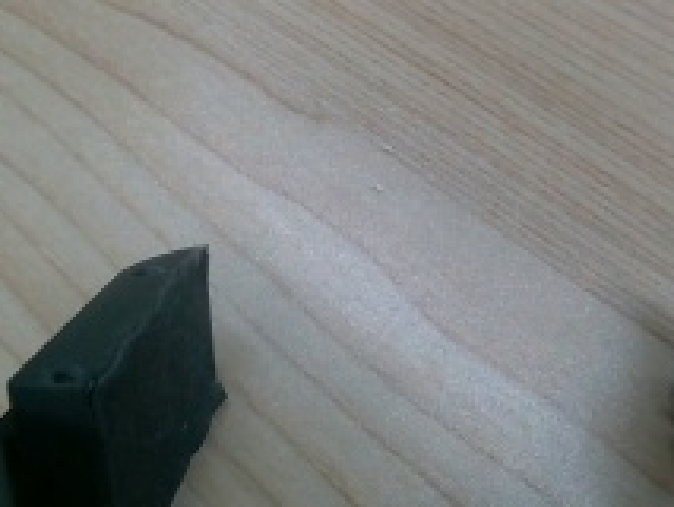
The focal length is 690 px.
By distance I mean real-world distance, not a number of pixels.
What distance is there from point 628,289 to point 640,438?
0.023 m

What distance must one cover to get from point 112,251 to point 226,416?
0.113ft

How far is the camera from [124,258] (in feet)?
0.380

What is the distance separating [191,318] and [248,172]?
0.135 feet

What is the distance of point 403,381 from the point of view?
10.4 cm

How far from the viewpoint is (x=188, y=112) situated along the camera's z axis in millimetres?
127

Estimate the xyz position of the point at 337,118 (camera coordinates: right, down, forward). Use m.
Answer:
(0.000, -0.024, 0.124)

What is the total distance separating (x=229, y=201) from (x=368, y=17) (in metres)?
0.046

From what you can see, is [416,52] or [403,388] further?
[416,52]

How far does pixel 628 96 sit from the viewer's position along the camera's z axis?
0.121 metres

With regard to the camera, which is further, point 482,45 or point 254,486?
point 482,45

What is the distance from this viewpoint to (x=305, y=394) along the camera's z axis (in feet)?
0.342

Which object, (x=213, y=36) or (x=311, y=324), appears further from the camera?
(x=213, y=36)

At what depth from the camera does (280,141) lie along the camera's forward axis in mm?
123

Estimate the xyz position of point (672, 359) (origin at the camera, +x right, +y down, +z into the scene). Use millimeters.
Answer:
(52, 16, 101)

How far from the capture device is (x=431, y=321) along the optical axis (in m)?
0.107

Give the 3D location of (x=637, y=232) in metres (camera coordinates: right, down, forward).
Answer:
(0.050, -0.003, 0.110)

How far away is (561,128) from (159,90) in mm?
74

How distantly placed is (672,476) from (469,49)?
0.267 feet

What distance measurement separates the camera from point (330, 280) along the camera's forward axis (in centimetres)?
11.1

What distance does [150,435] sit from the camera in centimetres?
7.5
